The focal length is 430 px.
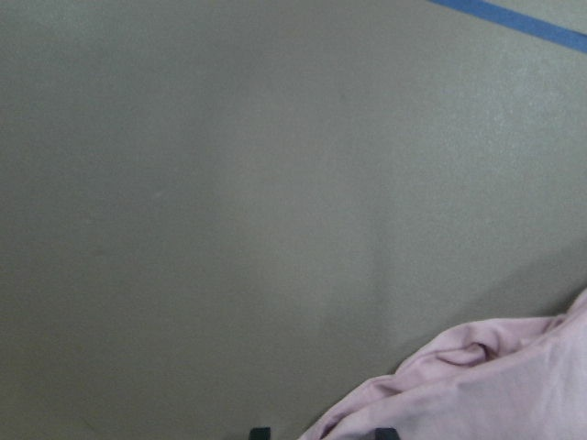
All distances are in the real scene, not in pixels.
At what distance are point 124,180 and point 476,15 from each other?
0.18 m

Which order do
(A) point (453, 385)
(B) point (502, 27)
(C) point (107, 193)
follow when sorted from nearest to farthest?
(A) point (453, 385) → (C) point (107, 193) → (B) point (502, 27)

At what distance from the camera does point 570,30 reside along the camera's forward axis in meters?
0.21

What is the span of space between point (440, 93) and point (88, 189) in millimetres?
163

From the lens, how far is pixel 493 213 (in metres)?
0.19

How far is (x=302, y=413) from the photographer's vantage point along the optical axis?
167mm

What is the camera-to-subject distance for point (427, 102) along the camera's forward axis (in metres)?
0.20

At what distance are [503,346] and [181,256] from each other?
0.445 ft

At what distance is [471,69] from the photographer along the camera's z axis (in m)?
0.20

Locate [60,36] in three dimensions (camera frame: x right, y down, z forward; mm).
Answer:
(-108, -86, 195)

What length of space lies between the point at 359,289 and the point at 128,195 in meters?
0.10

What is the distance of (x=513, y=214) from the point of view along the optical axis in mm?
187

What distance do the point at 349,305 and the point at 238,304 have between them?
0.151ft

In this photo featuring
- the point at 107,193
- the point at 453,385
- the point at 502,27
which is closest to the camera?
the point at 453,385

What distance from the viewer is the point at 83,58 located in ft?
0.64

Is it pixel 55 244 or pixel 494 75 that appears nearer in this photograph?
pixel 55 244

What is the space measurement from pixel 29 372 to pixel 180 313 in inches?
2.43

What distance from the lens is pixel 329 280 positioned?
0.18 m

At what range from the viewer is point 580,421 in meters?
0.16

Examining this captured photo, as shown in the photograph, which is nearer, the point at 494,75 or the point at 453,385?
the point at 453,385

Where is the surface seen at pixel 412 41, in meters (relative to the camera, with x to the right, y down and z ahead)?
(0.056, -0.086, 0.203)

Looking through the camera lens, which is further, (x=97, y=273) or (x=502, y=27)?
(x=502, y=27)

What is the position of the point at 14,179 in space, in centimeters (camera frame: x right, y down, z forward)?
(-11.9, -1.8, 18.1)
